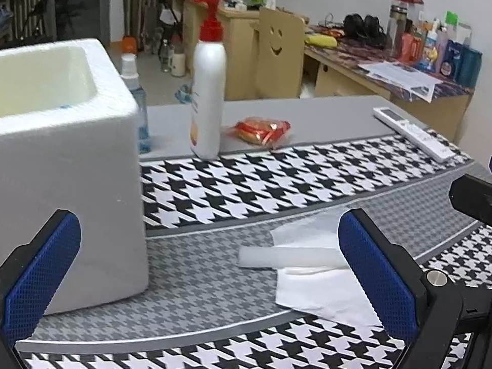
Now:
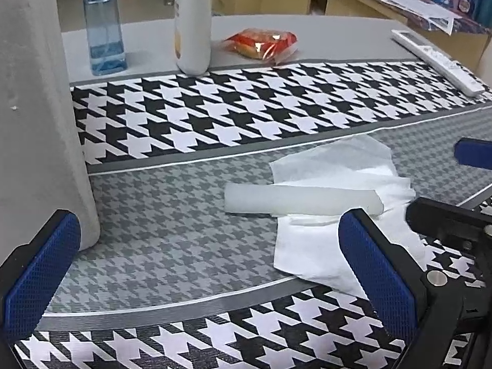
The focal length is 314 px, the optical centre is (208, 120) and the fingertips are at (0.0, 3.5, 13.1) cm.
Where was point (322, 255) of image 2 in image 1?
[311, 294]
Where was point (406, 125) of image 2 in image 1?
[380, 195]
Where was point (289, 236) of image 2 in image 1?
[286, 282]
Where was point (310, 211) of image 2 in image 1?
[302, 264]
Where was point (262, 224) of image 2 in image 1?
[266, 275]
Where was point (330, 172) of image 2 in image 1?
[317, 236]
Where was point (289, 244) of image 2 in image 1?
[286, 287]
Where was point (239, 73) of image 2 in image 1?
[243, 158]
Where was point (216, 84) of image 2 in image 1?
[225, 167]
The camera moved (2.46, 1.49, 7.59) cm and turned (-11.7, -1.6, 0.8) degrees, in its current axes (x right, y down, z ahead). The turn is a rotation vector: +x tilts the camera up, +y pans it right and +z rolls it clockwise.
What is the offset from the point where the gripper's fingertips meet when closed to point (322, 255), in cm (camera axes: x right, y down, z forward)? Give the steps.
Same point in image 1: (311, 294)
Lens distortion: too large to triangulate
Depth ≈ 16.2 cm
Right of the camera ≈ 6.6 cm
Down from the camera ≈ 7.8 cm
From the fingertips = (right, down, depth) - fingertips = (6.6, 7.8, 16.2) - (0.0, 3.5, 13.1) = (6.6, 4.3, 3.1) cm
Would closing now pinch that exact spot? no
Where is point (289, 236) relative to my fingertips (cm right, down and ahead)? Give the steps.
Same point in image 1: (286, 282)
Lens distortion: too large to triangulate
Depth ≈ 17.2 cm
Right of the camera ≈ 4.8 cm
Down from the camera ≈ 6.8 cm
From the fingertips = (right, down, depth) - fingertips = (4.8, 6.8, 17.2) - (0.0, 3.5, 13.1) = (4.8, 3.3, 4.1) cm
Would closing now pinch that exact spot? no
